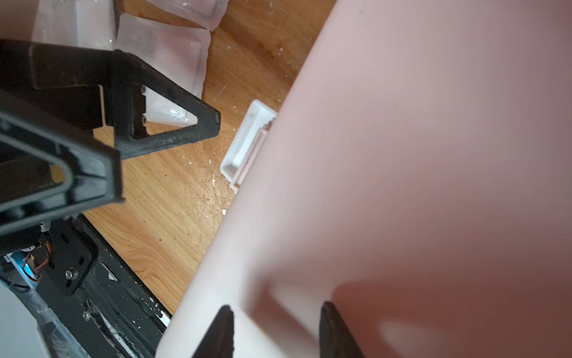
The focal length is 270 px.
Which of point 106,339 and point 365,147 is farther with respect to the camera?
point 106,339

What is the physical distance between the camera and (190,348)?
0.113m

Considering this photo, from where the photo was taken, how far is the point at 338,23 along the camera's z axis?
100mm

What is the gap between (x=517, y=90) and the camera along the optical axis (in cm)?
8.2

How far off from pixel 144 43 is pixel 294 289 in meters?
0.291

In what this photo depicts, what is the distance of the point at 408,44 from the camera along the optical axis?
0.297 feet

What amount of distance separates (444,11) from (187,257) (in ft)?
0.947

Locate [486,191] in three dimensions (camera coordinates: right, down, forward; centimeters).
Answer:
(6.1, 0.3, 8.6)

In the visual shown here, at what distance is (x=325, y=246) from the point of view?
0.099 metres

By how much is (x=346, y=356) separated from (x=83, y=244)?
35.5 cm

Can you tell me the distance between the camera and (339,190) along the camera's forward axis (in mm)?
98

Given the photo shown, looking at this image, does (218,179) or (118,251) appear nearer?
(218,179)

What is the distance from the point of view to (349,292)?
0.316 feet

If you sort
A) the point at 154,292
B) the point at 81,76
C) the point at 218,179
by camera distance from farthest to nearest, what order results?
the point at 154,292 → the point at 218,179 → the point at 81,76

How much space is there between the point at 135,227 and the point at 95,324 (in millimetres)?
129

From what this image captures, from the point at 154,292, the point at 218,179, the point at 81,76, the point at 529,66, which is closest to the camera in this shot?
the point at 529,66

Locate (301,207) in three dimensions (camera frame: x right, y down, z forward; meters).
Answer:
(0.005, 0.010, 0.102)

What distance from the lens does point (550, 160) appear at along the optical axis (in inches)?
3.18

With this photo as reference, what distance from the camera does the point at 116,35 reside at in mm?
296

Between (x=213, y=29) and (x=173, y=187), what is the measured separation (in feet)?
0.519

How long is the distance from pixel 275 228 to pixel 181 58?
241 mm

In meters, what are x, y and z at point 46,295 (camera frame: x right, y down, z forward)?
(-0.306, 0.138, 0.348)
